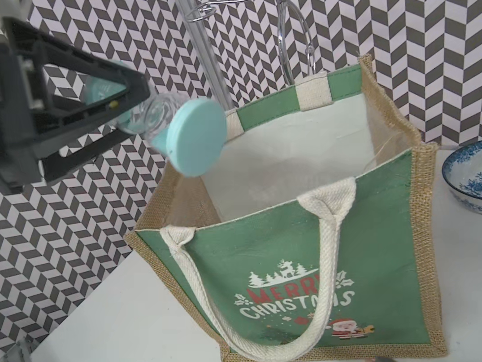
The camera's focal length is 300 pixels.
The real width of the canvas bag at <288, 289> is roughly 23.6 centimeters.
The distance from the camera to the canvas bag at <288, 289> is 26.8 centimeters.
